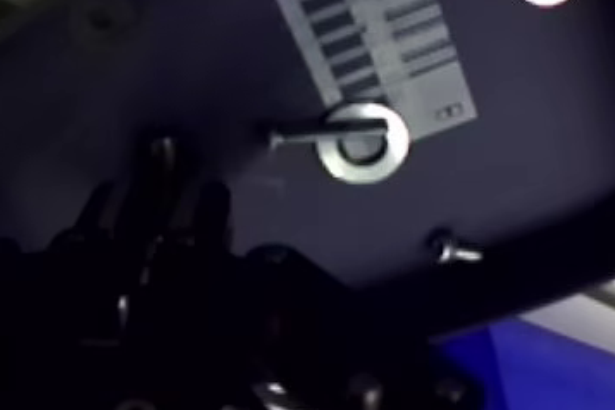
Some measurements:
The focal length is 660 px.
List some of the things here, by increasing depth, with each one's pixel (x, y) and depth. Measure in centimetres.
- metal bolt: [310, 133]; 16.9 cm
- metal washer: [390, 159]; 17.3 cm
- metal bolt: [164, 147]; 17.3 cm
- small metal screw: [448, 248]; 18.2 cm

